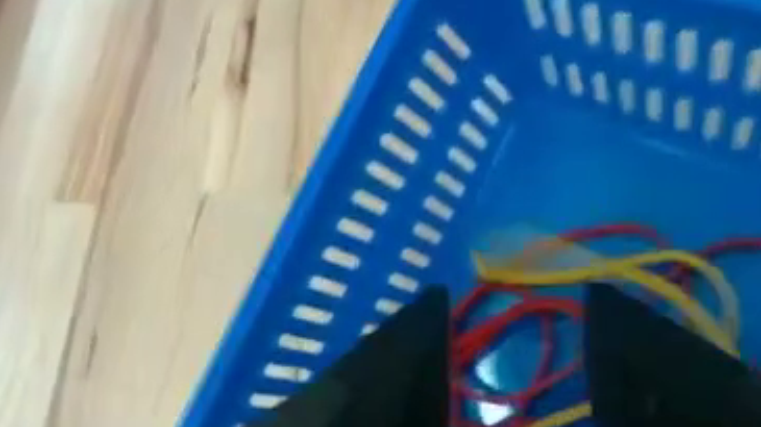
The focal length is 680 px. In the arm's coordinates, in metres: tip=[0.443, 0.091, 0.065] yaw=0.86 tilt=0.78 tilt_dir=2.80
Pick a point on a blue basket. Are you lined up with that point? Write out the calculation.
Blue basket: at (597, 88)
Going straight down, the gripper lands at: (591, 364)
Error right in the image ~ 0.009 m
Error up in the image ~ 0.065 m
Image right, in the arm's axes = (cos(yaw), sin(yaw)) = (cos(0.86), sin(0.86)) = (0.652, 0.758)
Image up, in the arm's axes = (-sin(yaw), cos(yaw)) = (-0.758, 0.652)
Move = error right * image right + error up * image up = 0.009 * (0.652, 0.758) + 0.065 * (-0.758, 0.652) = (-0.043, 0.049) m
New position = tip + move = (0.443, 0.091) + (-0.043, 0.049) = (0.400, 0.140) m
Length of the move = sqrt((-0.043)**2 + 0.049**2) = 0.065 m
Lined up (within 0.02 m)? 0.065 >= 0.02, so no
